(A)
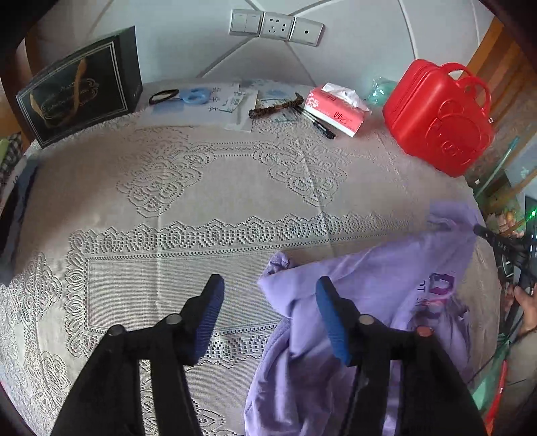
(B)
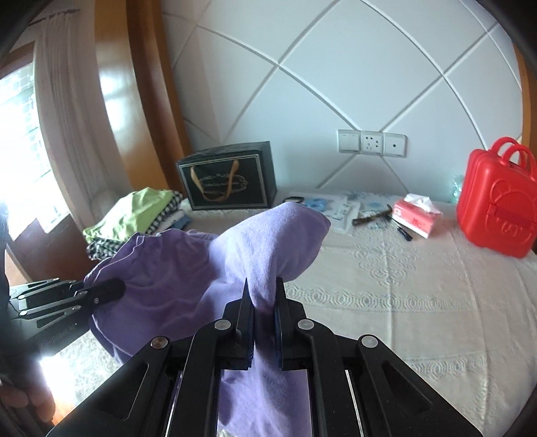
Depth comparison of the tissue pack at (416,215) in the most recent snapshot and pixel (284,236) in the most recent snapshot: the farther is the tissue pack at (416,215) in the most recent snapshot.
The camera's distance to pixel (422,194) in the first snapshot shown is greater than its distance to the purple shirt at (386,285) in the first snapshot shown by 16.4 centimetres.
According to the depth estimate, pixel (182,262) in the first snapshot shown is 21.5 centimetres from the camera.
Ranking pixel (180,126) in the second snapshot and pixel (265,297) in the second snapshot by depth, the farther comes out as pixel (180,126) in the second snapshot.
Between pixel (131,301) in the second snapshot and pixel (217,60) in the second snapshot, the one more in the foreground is pixel (131,301) in the second snapshot.
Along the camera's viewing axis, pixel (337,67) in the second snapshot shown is 49.7 centimetres out.
